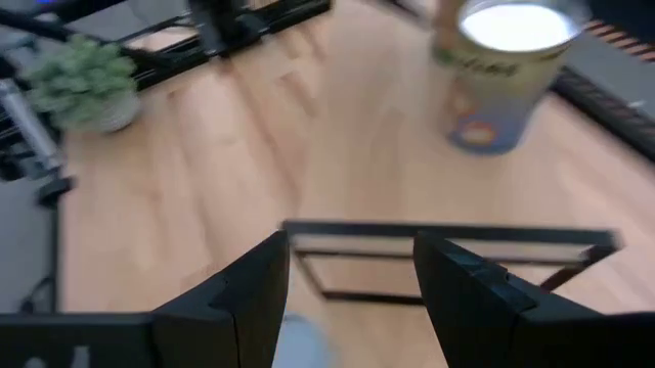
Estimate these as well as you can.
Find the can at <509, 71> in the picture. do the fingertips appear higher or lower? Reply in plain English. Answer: The fingertips are lower in the picture.
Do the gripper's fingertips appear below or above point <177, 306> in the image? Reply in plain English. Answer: The gripper's fingertips appear above point <177, 306> in the image.
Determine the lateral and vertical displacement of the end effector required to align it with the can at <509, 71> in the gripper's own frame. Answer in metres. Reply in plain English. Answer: Move the gripper 0.101 m to the right and 0.051 m up.
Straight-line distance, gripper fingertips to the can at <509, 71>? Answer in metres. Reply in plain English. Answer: 0.164 m away.
